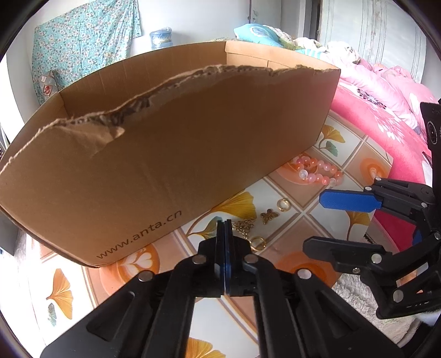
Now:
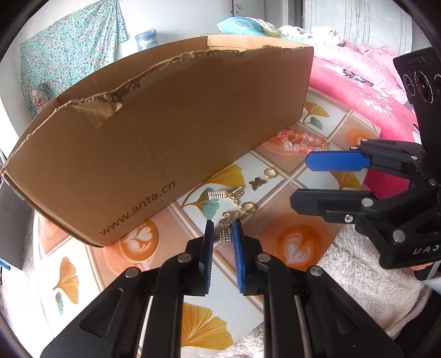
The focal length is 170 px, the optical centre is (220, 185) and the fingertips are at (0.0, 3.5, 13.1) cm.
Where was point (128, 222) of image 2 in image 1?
[128, 247]
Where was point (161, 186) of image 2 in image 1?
[167, 215]
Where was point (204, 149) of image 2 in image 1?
[218, 178]
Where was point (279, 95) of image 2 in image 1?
[303, 120]
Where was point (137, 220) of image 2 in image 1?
[138, 245]
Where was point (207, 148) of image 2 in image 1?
[222, 177]
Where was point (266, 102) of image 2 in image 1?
[289, 127]
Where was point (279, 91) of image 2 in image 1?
[304, 116]
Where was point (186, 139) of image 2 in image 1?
[201, 168]
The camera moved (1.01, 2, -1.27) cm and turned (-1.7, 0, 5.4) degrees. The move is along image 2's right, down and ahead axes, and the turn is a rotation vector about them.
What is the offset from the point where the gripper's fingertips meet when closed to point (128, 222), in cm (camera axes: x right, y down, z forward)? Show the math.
Match in image 1: (128, 247)
Lens distortion: too large to triangulate
Depth ≈ 12.4 cm
Right of the camera ≈ -7.6 cm
Down from the camera ≈ 3.0 cm
From the fingertips = (right, down, depth) − fingertips = (-7.6, 3.0, 12.4) − (0.0, 3.5, 13.1) = (-7.6, -0.5, -0.7) cm
Between the fingers? no
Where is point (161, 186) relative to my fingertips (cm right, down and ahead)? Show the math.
Match in image 1: (167, 215)
Lens distortion: small
Without the rotation = (167, 215) rotated by (1.7, 0, -5.4) degrees = (170, 215)
Shift in y = 215 − 186 = 29 px
Pixels from centre = 215 − 185 = 30 px
Depth = (focal length × move down − pixels from centre × move ahead) ÷ shift = (170 × 2 − 30 × (-1.27)) ÷ 29 = (340 − (-38.1)) ÷ 29 = 378.1 ÷ 29 = 13.0 cm
Right of the camera ≈ -4.7 cm
Down from the camera ≈ 0.0 cm
From the fingertips = (right, down, depth) − fingertips = (-4.7, 0.0, 13.0) − (0.0, 3.5, 13.1) = (-4.7, -3.5, -0.1) cm
Between the fingers? no
